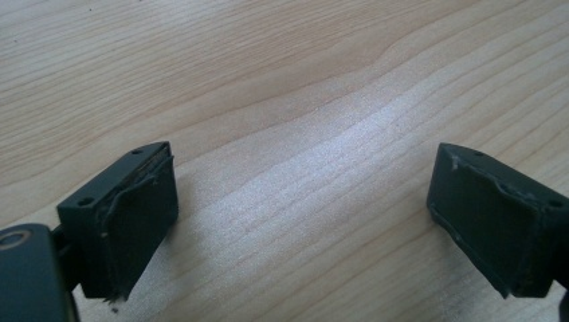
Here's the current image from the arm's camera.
> Checking: how far is the surface at (26,263) from my camera right now in mm? Roughly is fine. Number only.
54
> What's the depth to the surface at (509,153) in mm? Roughly is fine. Number only.
138
> Am I right that the surface at (318,141) is closer to the camera than the surface at (518,289), or not? Reply YES or NO.
NO.
> How far is the surface at (518,289) from the surface at (505,247) in mm? Roughly is fine. Number only.
10
> Estimate the distance from the camera to the surface at (380,197). [mm] Roughly is fine. Number only.
130
> The surface at (505,247) and the surface at (34,98): which one is nearer to the camera?
surface at (505,247)
